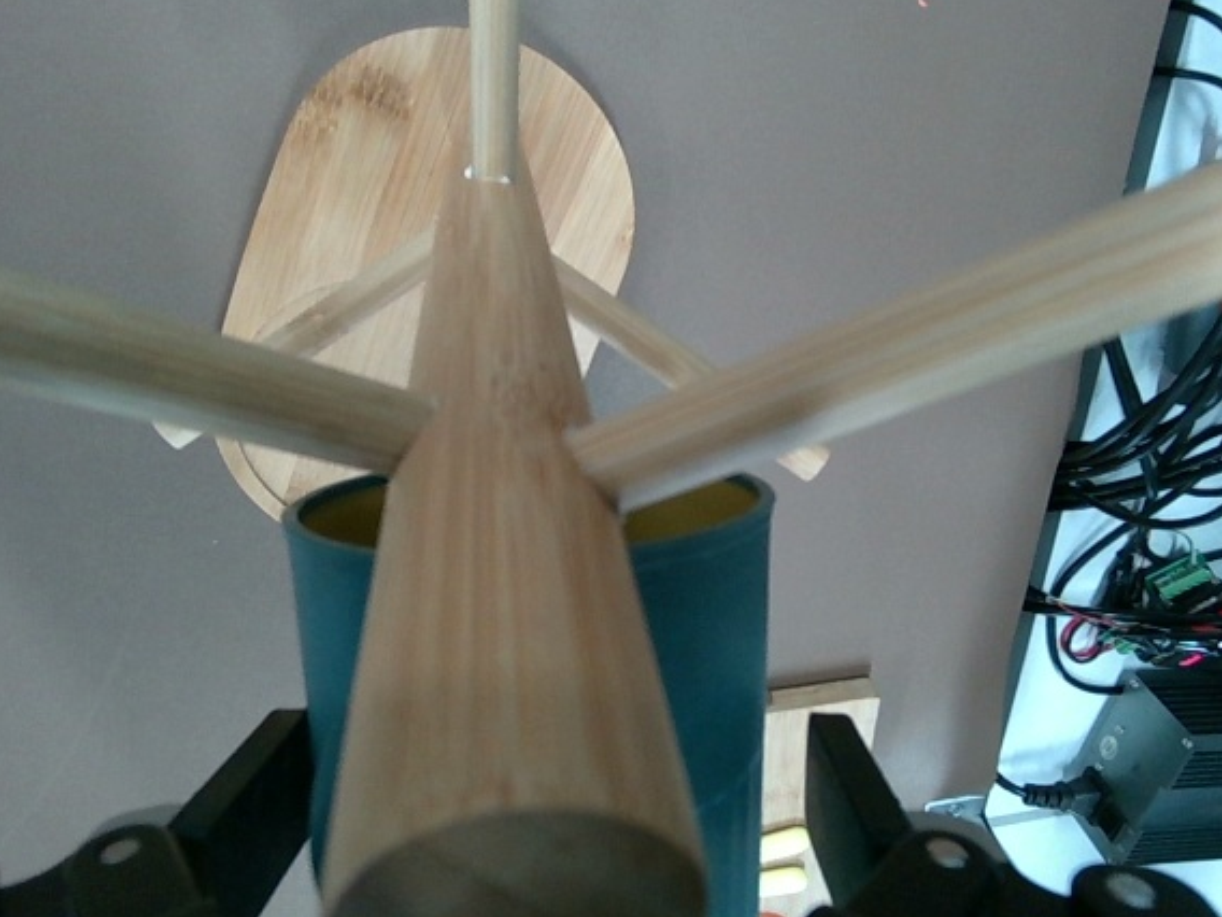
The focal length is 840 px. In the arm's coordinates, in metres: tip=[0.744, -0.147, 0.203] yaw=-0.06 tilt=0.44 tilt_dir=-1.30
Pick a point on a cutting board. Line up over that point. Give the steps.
Cutting board: at (375, 136)
Spot straight below the gripper: (508, 356)
Error right in the picture ≈ -0.039 m
Error up in the picture ≈ 0.090 m
Picture right, in the arm's axes = (cos(yaw), sin(yaw)) = (cos(-0.06), sin(-0.06)) = (0.998, -0.060)
Picture up, in the arm's axes = (-sin(yaw), cos(yaw)) = (0.060, 0.998)
Move = error right × picture right + error up × picture up = -0.039 × (0.998, -0.060) + 0.090 × (0.060, 0.998) = (-0.034, 0.092) m
Goal = tip + move = (0.744, -0.147) + (-0.034, 0.092) = (0.710, -0.055) m
Length of the move = √((-0.034)² + 0.092²) = 0.098 m
Lined up to begin with (within 0.02 m)? 0.098 ≥ 0.02, so no
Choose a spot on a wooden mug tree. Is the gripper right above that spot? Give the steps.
Wooden mug tree: at (513, 814)
Spot straight below the gripper: (508, 356)
Error right in the picture ≈ -0.007 m
Error up in the picture ≈ 0.093 m, after correcting for the viewing angle (in raw pixels, the point is below the landing spot)
Picture right, in the arm's axes = (cos(yaw), sin(yaw)) = (cos(-0.06), sin(-0.06)) = (0.998, -0.060)
Picture up, in the arm's axes = (-sin(yaw), cos(yaw)) = (0.060, 0.998)
Move = error right × picture right + error up × picture up = -0.007 × (0.998, -0.060) + 0.093 × (0.060, 0.998) = (-0.001, 0.093) m
Goal = tip + move = (0.744, -0.147) + (-0.001, 0.093) = (0.743, -0.054) m
Length of the move = √((-0.001)² + 0.093²) = 0.093 m
Lined up (within 0.02 m)? 0.093 ≥ 0.02, so no
